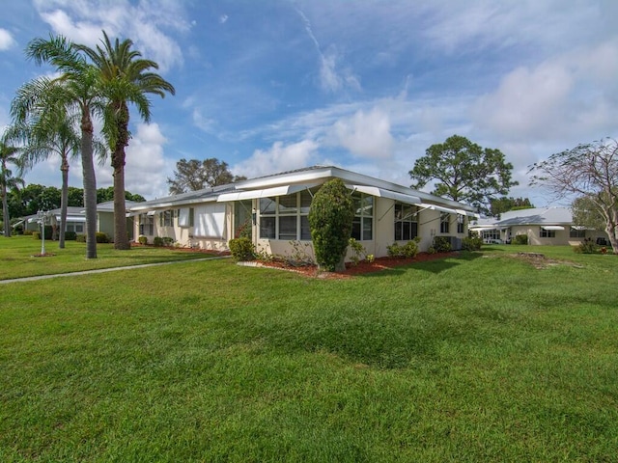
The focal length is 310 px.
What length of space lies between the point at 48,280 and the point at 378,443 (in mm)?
10628

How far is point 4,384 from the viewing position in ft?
11.3

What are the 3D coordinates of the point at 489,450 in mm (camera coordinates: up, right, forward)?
(-1767, 1449, 2518)

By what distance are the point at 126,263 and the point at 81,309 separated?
6.67 m

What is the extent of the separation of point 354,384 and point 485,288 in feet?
22.1

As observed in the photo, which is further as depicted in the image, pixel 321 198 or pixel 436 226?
pixel 436 226

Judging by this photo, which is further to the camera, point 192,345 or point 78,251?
point 78,251

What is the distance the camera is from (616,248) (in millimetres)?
22766

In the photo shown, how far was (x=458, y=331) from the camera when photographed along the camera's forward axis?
17.3 feet

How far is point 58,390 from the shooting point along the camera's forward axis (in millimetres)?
3348

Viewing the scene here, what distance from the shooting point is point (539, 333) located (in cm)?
525

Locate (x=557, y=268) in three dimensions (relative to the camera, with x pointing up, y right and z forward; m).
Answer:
(-1.52, 10.19, 12.83)

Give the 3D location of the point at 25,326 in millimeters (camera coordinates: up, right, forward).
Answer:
(-1593, -4748, 5242)

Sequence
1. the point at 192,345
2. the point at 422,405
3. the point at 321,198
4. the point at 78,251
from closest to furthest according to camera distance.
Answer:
the point at 422,405 → the point at 192,345 → the point at 321,198 → the point at 78,251

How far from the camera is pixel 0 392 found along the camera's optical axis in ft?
10.8

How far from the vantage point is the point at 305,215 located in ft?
38.9

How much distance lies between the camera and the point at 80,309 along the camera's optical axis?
248 inches

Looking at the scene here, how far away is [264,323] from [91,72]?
1448 centimetres

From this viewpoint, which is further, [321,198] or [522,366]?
[321,198]

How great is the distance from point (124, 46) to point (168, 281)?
52.4 feet

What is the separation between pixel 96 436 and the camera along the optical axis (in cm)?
264

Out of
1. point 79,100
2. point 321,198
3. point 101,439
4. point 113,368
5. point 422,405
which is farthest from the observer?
point 79,100

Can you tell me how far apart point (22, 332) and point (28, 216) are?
6255 cm
